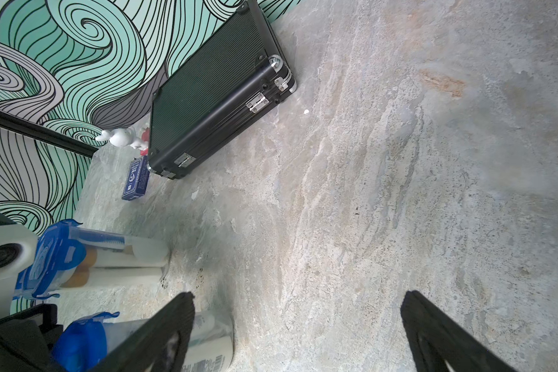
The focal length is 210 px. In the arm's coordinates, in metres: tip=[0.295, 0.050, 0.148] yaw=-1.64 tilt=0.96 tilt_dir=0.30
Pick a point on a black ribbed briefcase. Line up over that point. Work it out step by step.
Black ribbed briefcase: at (234, 80)
Spot straight below the gripper: (362, 291)
Gap right in the image ~ -0.151 m
Gap up in the image ~ 0.278 m
Image right, in the arm's axes = (cos(yaw), sin(yaw)) = (cos(-1.64), sin(-1.64)) = (-0.069, -0.998)
Image up, in the arm's axes = (-sin(yaw), cos(yaw)) = (0.998, -0.069)
Move = gap right * image right + gap up * image up = -0.151 * (-0.069, -0.998) + 0.278 * (0.998, -0.069) = (0.288, 0.132) m
New position = tip + move = (0.295, 0.050) + (0.288, 0.132) = (0.583, 0.182) m
Distance to move = sqrt(0.288**2 + 0.132**2) = 0.317 m
Lined up before the move (within 0.02 m)? 0.317 >= 0.02, so no
